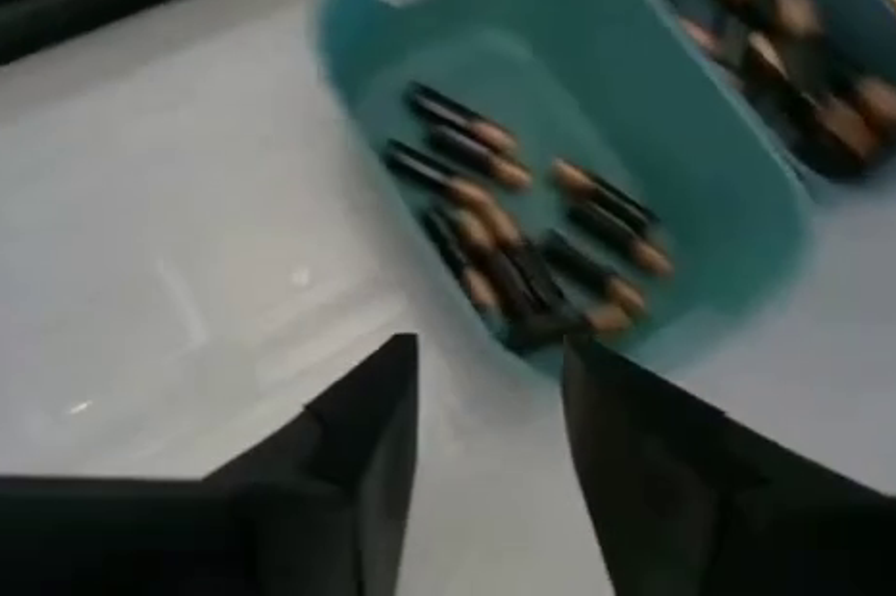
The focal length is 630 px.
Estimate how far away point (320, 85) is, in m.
0.250
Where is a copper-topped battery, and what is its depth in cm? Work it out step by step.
Location: (433, 106)
Edges: (406, 93), (514, 147)
Span in the image = sqrt((514 - 406)^2 + (147 - 93)^2) = 121 px
Real span: about 4.6 cm
Depth = focal length * real span / span in the image = 630 * 4.6 / 121 = 24.0 cm
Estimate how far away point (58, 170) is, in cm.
23.0
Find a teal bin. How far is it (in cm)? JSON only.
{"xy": [500, 10], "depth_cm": 24.3}
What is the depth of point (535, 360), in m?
0.212
